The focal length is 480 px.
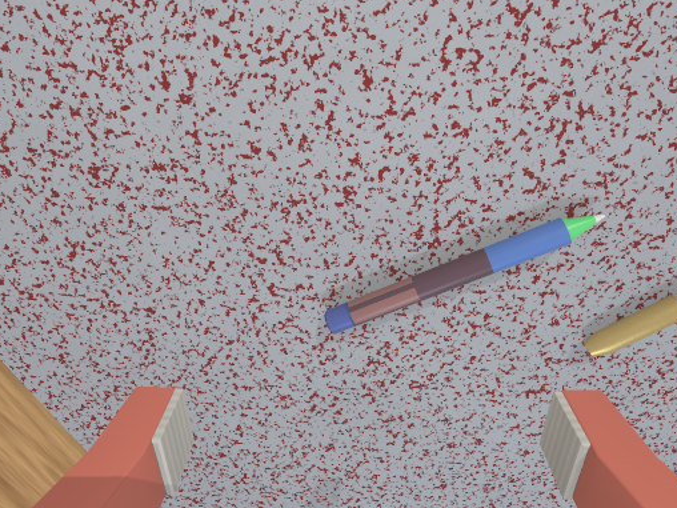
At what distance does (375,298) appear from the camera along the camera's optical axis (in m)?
0.19

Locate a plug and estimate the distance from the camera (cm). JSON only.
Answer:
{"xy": [648, 320], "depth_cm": 18.7}

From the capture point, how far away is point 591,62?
152 mm

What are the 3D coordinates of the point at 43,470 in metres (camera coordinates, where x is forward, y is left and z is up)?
(0.350, 0.217, -0.159)

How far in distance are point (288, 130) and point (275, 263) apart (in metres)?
0.05

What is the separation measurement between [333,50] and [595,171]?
0.324 feet

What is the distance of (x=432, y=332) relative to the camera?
0.20 meters

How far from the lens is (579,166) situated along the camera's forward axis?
0.17 meters

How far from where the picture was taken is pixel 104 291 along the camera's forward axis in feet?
0.65

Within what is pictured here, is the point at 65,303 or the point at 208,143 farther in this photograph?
the point at 65,303

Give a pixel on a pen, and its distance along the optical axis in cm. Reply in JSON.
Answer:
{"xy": [459, 272], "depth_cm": 17.8}

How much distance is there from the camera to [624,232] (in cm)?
17.9

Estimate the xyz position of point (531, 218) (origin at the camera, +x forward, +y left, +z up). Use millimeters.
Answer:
(177, -71, 13)

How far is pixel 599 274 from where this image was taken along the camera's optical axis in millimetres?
188

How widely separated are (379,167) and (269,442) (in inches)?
5.92

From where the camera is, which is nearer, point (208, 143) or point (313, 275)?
point (208, 143)

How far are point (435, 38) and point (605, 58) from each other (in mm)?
54

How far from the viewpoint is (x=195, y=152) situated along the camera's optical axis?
16.9 cm
